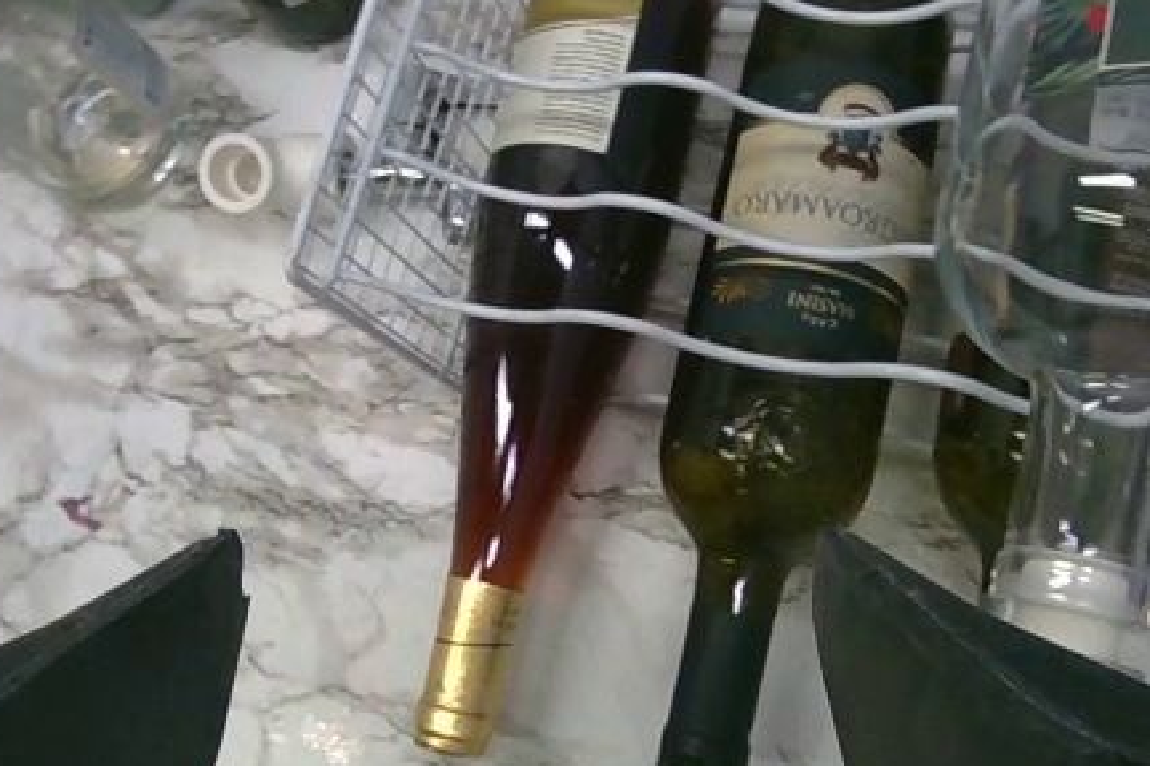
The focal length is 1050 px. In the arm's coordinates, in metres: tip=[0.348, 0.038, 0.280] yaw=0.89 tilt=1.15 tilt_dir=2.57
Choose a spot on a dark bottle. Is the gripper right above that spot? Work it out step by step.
Dark bottle: at (765, 453)
Spot straight below the gripper: (702, 646)
Error right in the image ≈ 0.025 m
Error up in the image ≈ 0.059 m
Image right, in the arm's axes = (cos(yaw), sin(yaw)) = (cos(0.89), sin(0.89)) = (0.629, 0.777)
Image up, in the arm's axes = (-sin(yaw), cos(yaw)) = (-0.777, 0.629)
Move = error right · image right + error up · image up = 0.025 · (0.629, 0.777) + 0.059 · (-0.777, 0.629) = (-0.030, 0.057) m
Target = tip + move = (0.348, 0.038) + (-0.030, 0.057) = (0.318, 0.095) m
Length of the move = √((-0.030)² + 0.057²) = 0.064 m
Lined up (within 0.02 m)? 0.064 ≥ 0.02, so no
